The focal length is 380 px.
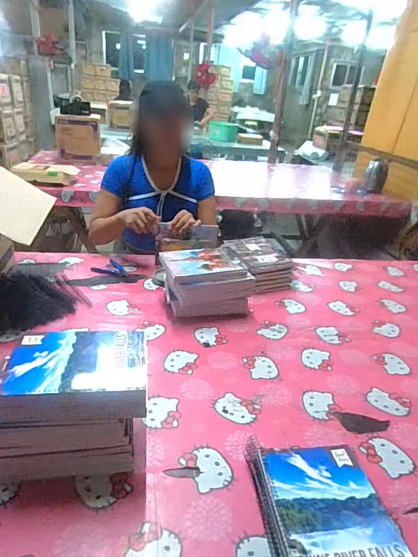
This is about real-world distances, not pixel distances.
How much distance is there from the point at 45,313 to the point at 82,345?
1.423 ft

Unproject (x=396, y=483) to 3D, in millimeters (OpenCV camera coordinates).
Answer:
(310, 340, 637)

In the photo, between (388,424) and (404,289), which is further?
(404,289)

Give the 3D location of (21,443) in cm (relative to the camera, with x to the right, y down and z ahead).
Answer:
(-27.2, 24.0, 55.2)

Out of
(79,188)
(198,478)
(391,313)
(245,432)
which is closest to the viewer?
(198,478)

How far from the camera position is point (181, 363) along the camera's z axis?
858 mm

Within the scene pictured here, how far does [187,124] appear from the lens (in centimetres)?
141.5

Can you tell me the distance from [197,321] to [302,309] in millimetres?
326

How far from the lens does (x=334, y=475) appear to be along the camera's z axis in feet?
1.86

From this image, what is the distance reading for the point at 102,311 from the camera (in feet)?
3.37

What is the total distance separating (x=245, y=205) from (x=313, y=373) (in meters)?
1.74

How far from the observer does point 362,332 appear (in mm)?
1051

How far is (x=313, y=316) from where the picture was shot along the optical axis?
1.11 metres

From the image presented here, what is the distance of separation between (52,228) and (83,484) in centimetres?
236.5

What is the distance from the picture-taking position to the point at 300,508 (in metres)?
0.51

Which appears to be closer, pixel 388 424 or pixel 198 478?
pixel 198 478

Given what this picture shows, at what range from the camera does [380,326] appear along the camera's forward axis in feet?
3.59

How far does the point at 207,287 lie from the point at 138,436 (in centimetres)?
42.1

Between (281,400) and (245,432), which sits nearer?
(245,432)

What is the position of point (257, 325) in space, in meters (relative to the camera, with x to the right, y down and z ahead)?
(0.129, 0.126, 1.032)

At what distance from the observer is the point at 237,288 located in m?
1.01

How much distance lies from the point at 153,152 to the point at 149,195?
0.490 feet

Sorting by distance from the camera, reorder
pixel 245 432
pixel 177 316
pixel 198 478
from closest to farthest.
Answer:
1. pixel 198 478
2. pixel 245 432
3. pixel 177 316
